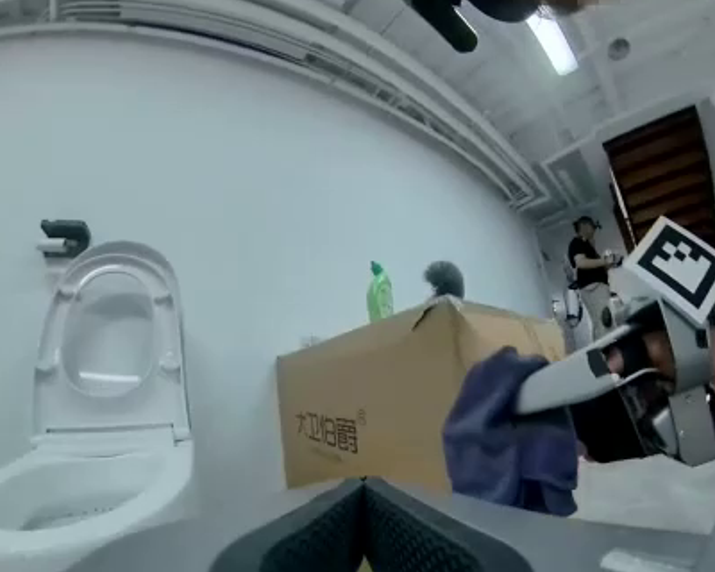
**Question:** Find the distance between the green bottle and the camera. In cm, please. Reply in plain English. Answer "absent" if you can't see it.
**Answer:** Looks like 73.7 cm.

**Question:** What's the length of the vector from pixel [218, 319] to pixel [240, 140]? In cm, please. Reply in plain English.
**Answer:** About 91.0 cm, straight-line.

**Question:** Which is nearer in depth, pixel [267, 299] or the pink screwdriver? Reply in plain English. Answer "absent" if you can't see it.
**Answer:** absent

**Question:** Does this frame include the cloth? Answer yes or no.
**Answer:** yes

